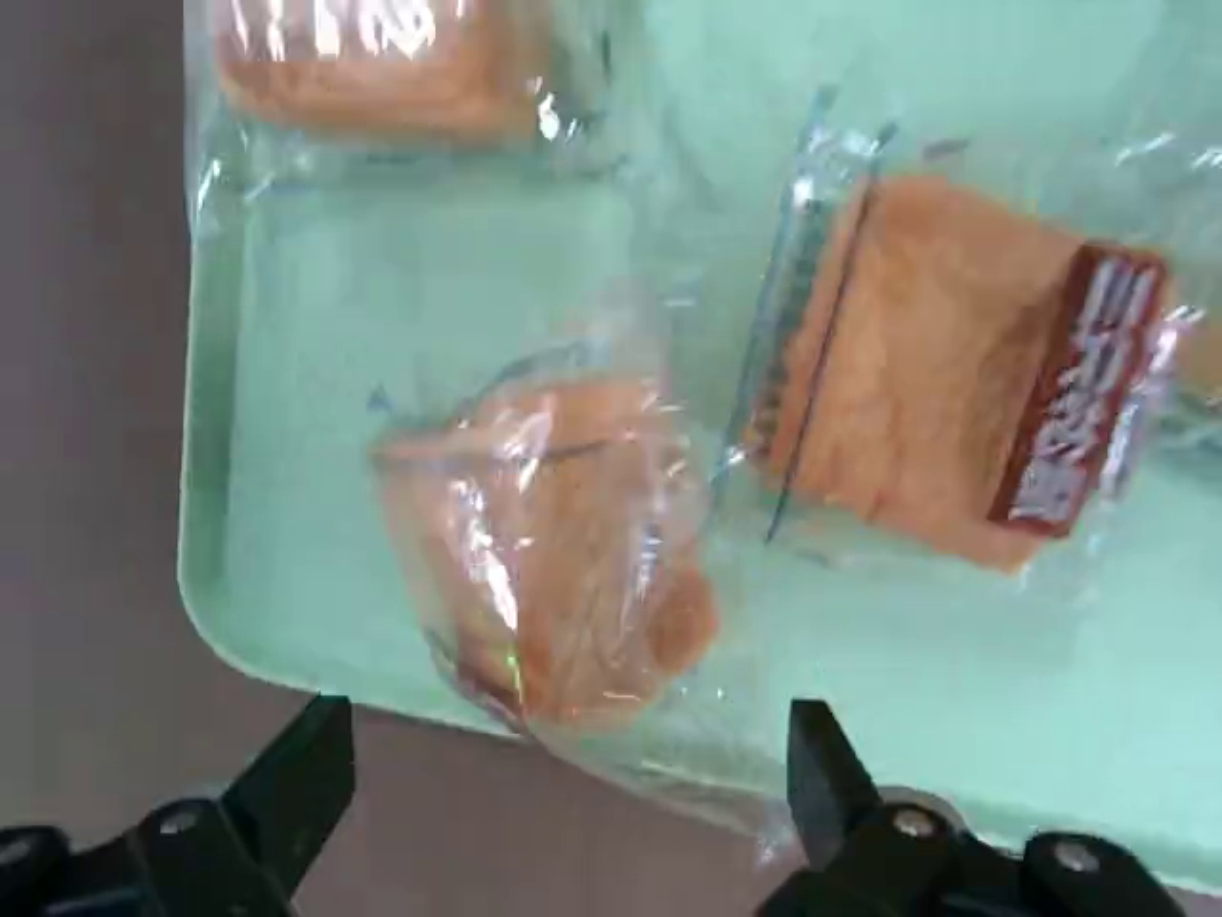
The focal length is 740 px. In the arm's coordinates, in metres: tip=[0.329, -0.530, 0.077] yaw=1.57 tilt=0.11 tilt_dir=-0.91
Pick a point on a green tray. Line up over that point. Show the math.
Green tray: pixel (1045, 717)
Spot straight below the gripper: (600, 625)
Gap right in the picture ≈ 0.133 m
Gap up in the picture ≈ -0.039 m
Picture right, in the arm's axes = (cos(yaw), sin(yaw)) = (cos(1.57), sin(1.57)) = (0.001, 1.000)
Picture up, in the arm's axes = (-sin(yaw), cos(yaw)) = (-1.000, 0.001)
Move = gap right * picture right + gap up * picture up = 0.133 * (0.001, 1.000) + (-0.039) * (-1.000, 0.001) = (0.039, 0.133) m
Target = tip + move = (0.329, -0.530) + (0.039, 0.133) = (0.368, -0.397) m
Length of the move = sqrt(0.039^2 + 0.133^2) = 0.139 m
Lined up before the move (within 0.02 m)? 0.139 >= 0.02, so no
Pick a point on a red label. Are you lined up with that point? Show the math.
Red label: pixel (1114, 287)
Spot straight below the gripper: (600, 625)
Gap right in the picture ≈ 0.110 m
Gap up in the picture ≈ 0.087 m
Picture right, in the arm's axes = (cos(yaw), sin(yaw)) = (cos(1.57), sin(1.57)) = (0.001, 1.000)
Picture up, in the arm's axes = (-sin(yaw), cos(yaw)) = (-1.000, 0.001)
Move = gap right * picture right + gap up * picture up = 0.110 * (0.001, 1.000) + 0.087 * (-1.000, 0.001) = (-0.087, 0.110) m
Target = tip + move = (0.329, -0.530) + (-0.087, 0.110) = (0.242, -0.420) m
Length of the move = sqrt((-0.087)^2 + 0.110^2) = 0.140 m
Lined up (within 0.02 m)? 0.140 >= 0.02, so no
